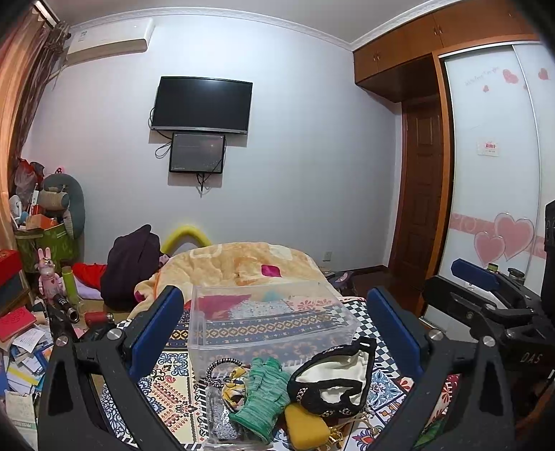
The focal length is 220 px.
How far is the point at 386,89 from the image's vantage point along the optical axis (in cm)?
177.7

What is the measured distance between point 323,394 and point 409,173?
243.7 centimetres

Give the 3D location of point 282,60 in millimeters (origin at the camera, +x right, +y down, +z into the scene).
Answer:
(45, -1446, 1542)

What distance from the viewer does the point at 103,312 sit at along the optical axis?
62.3 centimetres

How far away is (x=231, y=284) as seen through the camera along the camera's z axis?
0.816 metres

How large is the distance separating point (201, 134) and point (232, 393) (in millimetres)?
1561

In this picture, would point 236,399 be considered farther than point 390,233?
No

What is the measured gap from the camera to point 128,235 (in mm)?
919

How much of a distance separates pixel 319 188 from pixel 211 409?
1.864 meters

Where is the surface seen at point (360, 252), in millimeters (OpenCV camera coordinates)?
(888, 287, 2244)

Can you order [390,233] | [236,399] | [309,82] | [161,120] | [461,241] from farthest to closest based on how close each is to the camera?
[390,233] → [309,82] → [161,120] → [461,241] → [236,399]

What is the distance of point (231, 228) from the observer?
5.605ft

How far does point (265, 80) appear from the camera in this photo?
1.542m

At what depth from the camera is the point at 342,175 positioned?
6.462ft

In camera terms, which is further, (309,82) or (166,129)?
(309,82)

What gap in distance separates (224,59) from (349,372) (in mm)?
1997

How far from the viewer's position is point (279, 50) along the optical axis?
150.7cm

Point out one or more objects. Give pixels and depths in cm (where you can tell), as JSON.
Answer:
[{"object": "black hair band", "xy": [218, 366]}, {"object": "wardrobe", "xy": [491, 172]}, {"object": "yellow sponge", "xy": [306, 425]}, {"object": "clear plastic bin", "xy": [268, 323]}, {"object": "rumpled orange blanket", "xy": [236, 266], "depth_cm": 90.0}, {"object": "patterned bedspread", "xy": [175, 395], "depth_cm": 21.0}]
